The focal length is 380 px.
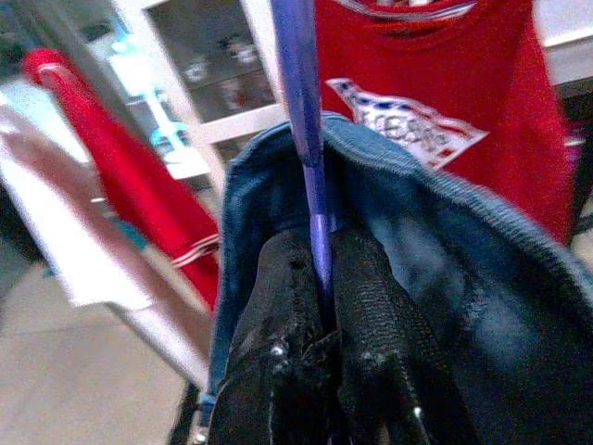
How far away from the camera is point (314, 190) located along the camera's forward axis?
7.7 centimetres

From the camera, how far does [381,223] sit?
110 mm

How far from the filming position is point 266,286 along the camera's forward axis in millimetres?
70

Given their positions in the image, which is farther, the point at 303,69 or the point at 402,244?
the point at 402,244

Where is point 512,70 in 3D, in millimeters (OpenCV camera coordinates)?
(221, -150, 382)

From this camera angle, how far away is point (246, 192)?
4.81 inches

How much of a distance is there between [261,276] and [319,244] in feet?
0.04

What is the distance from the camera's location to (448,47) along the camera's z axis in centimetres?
40.4

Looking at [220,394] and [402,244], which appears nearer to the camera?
[220,394]

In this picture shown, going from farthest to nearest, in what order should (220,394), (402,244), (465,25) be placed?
1. (465,25)
2. (402,244)
3. (220,394)

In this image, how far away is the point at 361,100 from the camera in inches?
20.00

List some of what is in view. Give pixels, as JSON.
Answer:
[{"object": "purple hanger", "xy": [294, 83]}]

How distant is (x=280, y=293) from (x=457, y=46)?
16.60 inches

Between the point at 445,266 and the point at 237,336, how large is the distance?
6.2 cm

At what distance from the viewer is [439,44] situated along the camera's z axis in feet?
1.34

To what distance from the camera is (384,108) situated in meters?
0.49

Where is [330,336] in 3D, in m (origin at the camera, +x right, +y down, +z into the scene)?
(0.006, 0.020, 0.064)
